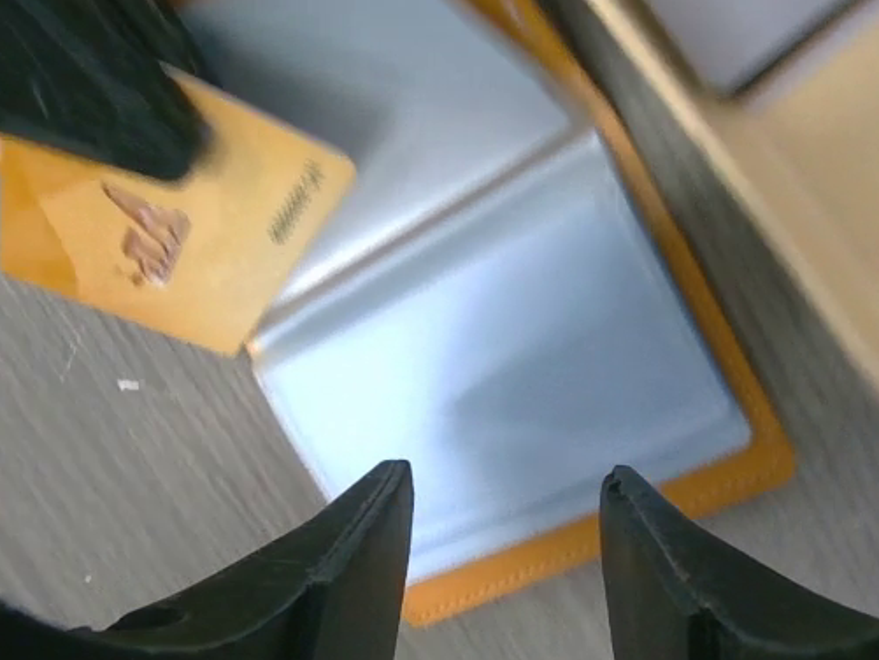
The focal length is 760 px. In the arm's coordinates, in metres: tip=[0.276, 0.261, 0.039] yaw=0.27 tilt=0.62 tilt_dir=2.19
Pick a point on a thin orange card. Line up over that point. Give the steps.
Thin orange card: pixel (176, 255)
Where the gripper would land: (520, 448)
Gap right in the image: about -0.064 m
Gap up in the image: about 0.043 m
Image right, in the arm's axes = (cos(yaw), sin(yaw)) = (cos(0.27), sin(0.27)) = (0.964, 0.267)
Image up, in the arm's axes = (-sin(yaw), cos(yaw)) = (-0.267, 0.964)
Move = gap right * image right + gap up * image up = -0.064 * (0.964, 0.267) + 0.043 * (-0.267, 0.964) = (-0.073, 0.024) m
Target = tip + move = (0.276, 0.261) + (-0.073, 0.024) = (0.203, 0.285) m
Length of the move = sqrt((-0.073)^2 + 0.024^2) = 0.077 m
Lined up already (within 0.02 m)? 0.077 >= 0.02, so no
